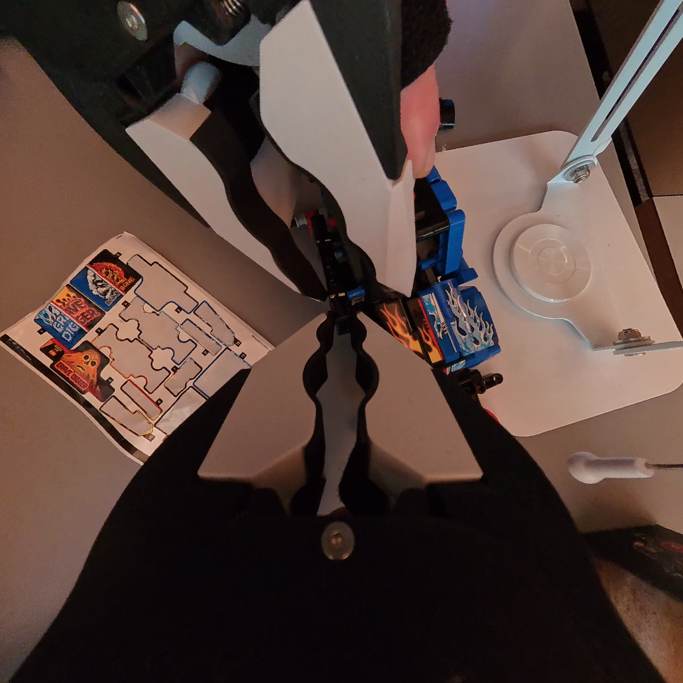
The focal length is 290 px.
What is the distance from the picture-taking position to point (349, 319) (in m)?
0.152

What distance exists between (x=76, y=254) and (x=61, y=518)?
17.0 centimetres

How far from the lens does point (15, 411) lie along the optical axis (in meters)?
0.181

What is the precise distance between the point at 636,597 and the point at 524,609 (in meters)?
0.184

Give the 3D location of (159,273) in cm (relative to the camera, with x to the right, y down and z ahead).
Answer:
(-12.8, -4.8, 20.3)

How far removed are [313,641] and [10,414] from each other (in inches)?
9.73

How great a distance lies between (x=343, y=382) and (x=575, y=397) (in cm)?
16.6

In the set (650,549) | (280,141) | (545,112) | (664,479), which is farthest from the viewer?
(545,112)

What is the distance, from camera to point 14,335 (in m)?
0.187

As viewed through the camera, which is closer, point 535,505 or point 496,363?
point 535,505

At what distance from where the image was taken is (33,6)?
0.211 feet

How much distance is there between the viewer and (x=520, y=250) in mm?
213

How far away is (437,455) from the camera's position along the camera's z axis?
0.224ft

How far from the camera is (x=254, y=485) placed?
0.205 feet

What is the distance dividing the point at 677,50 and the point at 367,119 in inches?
17.49

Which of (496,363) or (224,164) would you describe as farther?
(496,363)

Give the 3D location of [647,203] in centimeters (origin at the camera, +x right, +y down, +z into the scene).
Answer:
(26.0, -11.7, 24.4)

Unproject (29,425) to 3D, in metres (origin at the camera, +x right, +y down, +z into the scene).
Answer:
(-0.195, 0.053, 0.180)

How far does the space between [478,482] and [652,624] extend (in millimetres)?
175

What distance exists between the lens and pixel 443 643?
0.128ft

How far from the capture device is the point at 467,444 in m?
0.070

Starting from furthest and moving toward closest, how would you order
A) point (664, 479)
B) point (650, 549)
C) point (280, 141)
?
point (664, 479), point (650, 549), point (280, 141)
